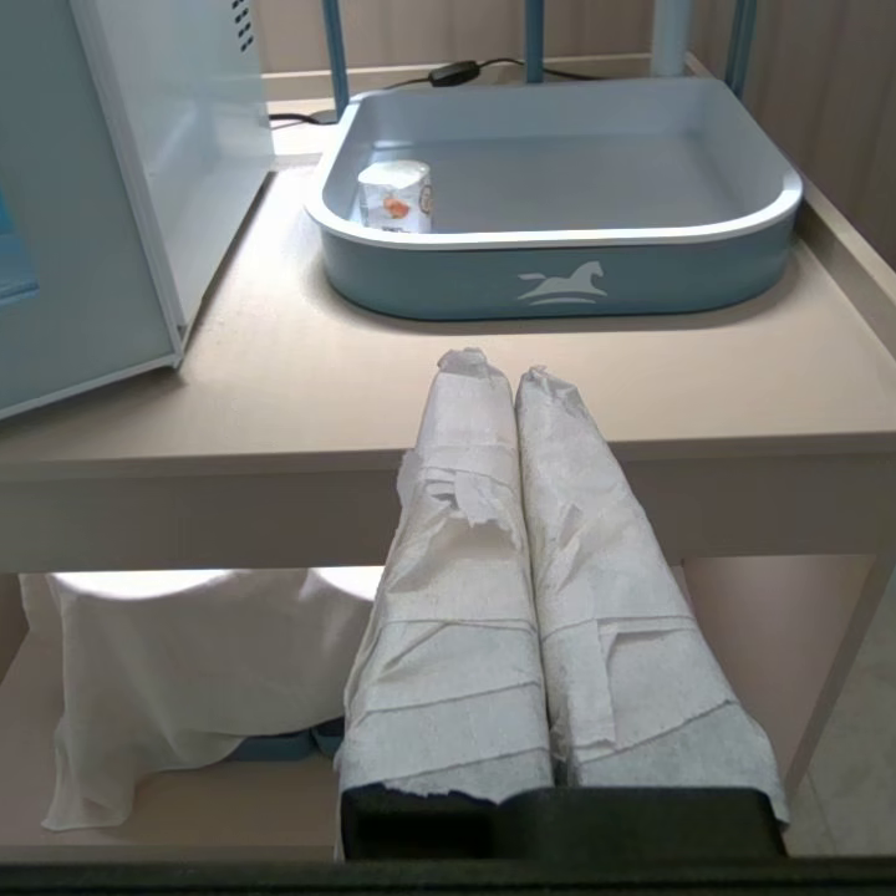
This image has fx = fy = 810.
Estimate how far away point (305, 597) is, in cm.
71.5
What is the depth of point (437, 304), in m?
0.538
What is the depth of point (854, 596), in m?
0.542
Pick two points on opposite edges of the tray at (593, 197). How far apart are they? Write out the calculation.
Physical size ≈ 33.3 cm
Endpoints: (308, 210), (801, 189)
Size in the image = sqrt((801 - 308)^2 + (210 - 189)^2) = 493 px
